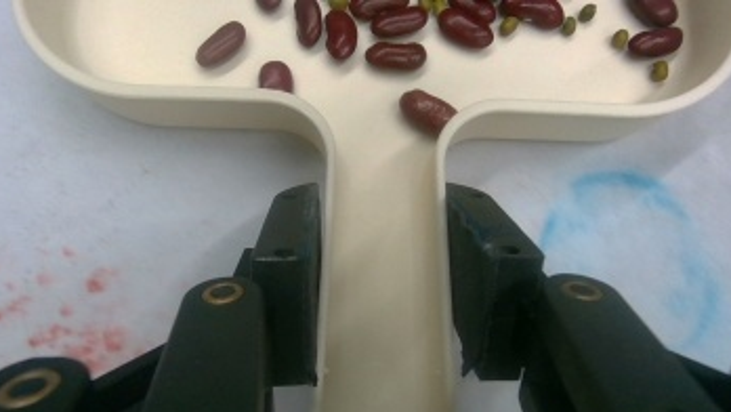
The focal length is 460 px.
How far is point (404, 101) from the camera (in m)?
0.108
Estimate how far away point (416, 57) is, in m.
0.112
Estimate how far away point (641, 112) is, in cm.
9.8
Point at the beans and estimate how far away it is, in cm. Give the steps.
Pixel: (398, 51)
Endpoints: (366, 56), (425, 56)
Size in pixels = 425 − 366 = 59 px
True size ≈ 1.4 cm
Depth = focal length × true size / size in pixels = 460 × 1.4 / 59 = 10.9 cm
